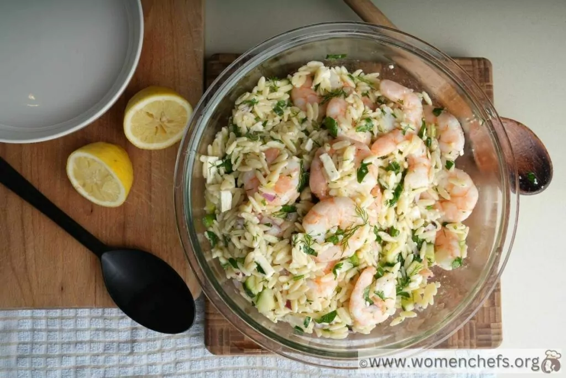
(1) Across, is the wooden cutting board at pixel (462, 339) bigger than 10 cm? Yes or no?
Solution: yes
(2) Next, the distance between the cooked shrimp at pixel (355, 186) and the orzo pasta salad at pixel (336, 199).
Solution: roughly 1.9 cm
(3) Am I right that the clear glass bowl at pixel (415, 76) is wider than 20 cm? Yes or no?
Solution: yes
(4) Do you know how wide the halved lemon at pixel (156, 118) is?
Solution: 5.8 cm, roughly.
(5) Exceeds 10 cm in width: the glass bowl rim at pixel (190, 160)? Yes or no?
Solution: yes
